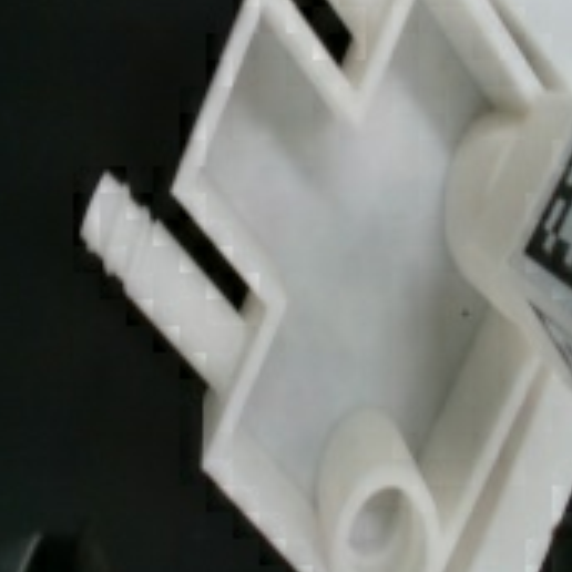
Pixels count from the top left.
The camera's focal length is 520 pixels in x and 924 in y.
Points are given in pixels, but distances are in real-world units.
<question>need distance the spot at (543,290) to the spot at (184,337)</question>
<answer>approximately 9.2 cm</answer>
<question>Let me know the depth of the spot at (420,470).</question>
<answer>approximately 18.0 cm</answer>
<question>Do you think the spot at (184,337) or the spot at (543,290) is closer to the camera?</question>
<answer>the spot at (543,290)</answer>
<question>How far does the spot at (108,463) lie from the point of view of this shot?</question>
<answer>approximately 17.0 cm</answer>
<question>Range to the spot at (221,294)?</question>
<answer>approximately 15.4 cm</answer>
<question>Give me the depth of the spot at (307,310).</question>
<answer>approximately 17.0 cm</answer>
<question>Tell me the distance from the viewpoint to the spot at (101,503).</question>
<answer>approximately 17.1 cm</answer>
